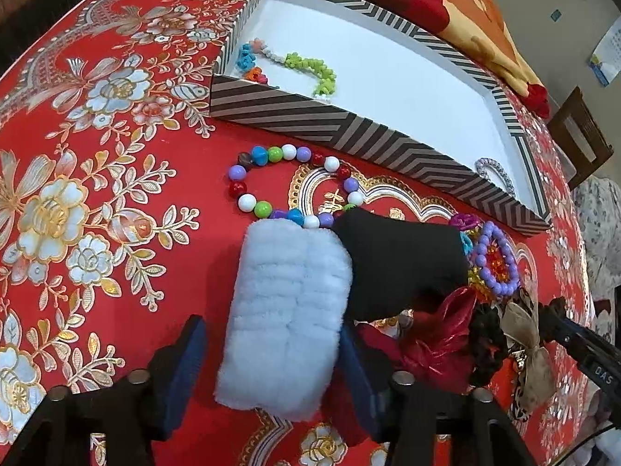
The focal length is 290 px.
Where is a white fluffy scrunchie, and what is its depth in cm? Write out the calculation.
Position in the image: (294, 275)
Opposite edges: (231, 309), (339, 329)
Span in the image = sqrt((339 - 231)**2 + (329 - 309)**2) = 110 px
Real span ~ 4.2 cm
Distance = focal length * real span / span in the image = 290 * 4.2 / 110 = 11.1 cm
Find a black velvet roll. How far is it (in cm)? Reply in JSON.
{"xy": [405, 264], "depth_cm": 12.0}
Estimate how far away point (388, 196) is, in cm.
17.7
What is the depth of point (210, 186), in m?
0.153
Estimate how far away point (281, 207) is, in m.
0.158
